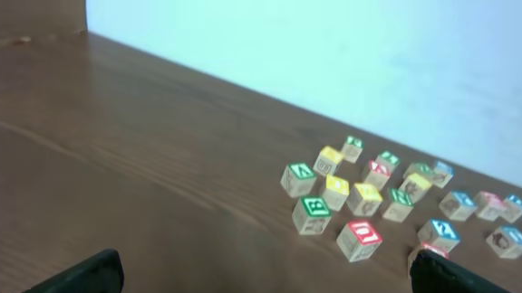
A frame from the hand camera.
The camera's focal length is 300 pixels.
the cube seen at (360, 240) how wide
Use a full sentence.
=> In reality, the cube seen at (360, 240) is 4.2 centimeters wide.
What distance is the cube seen at (360, 240) from the camera at? Use a full sentence.
=> Looking through the camera, the cube seen at (360, 240) is about 30.0 centimeters away.
